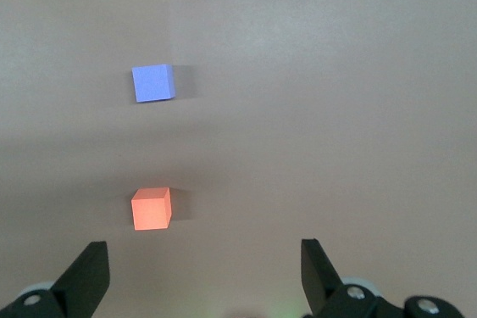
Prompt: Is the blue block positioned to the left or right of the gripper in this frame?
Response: Left.

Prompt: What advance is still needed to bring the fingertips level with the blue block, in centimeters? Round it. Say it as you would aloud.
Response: Forty-two centimetres.

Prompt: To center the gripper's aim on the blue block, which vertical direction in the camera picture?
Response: Up.

